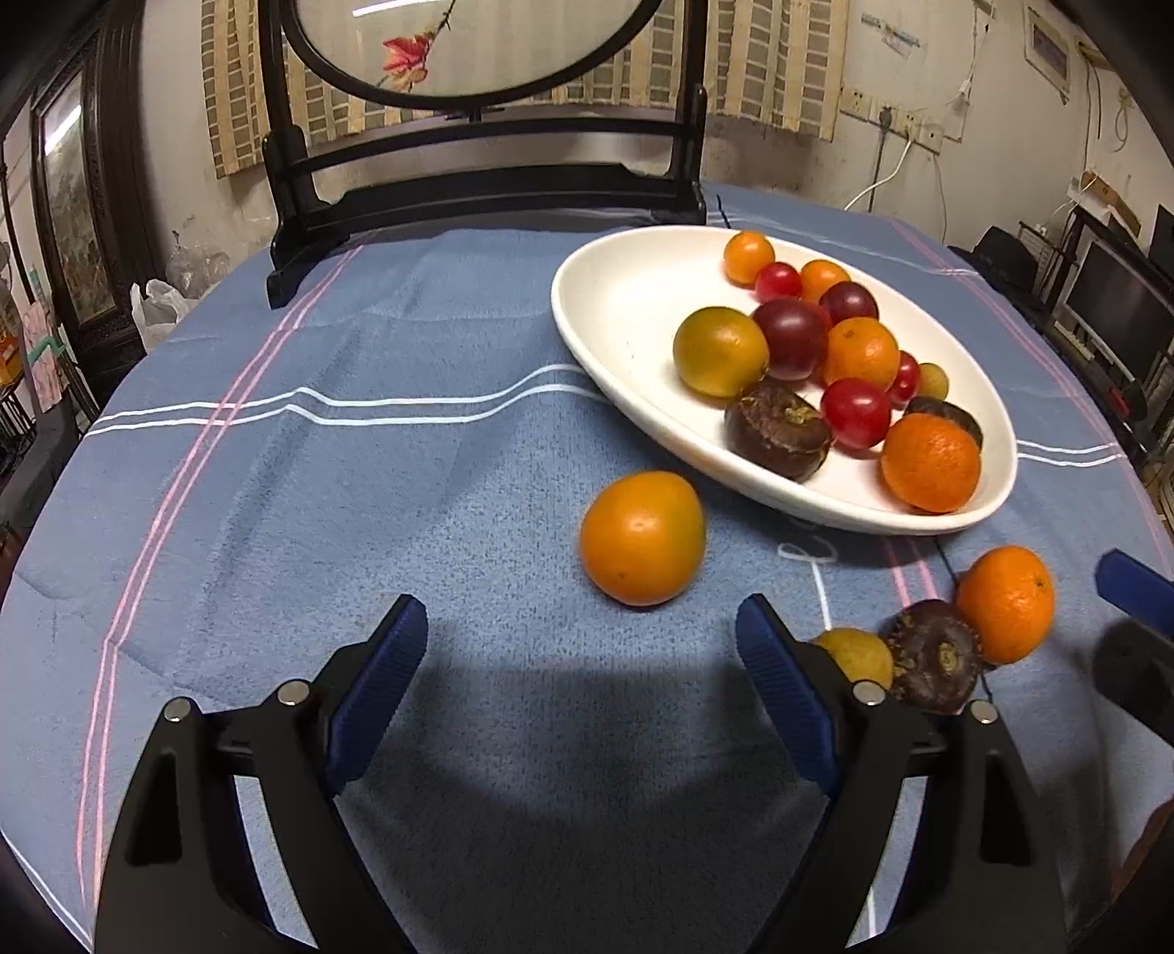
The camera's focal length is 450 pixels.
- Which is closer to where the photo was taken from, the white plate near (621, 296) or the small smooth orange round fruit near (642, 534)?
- the small smooth orange round fruit
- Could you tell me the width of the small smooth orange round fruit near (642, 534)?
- 3.6cm
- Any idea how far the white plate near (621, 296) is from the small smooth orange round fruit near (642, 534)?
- 16.3cm
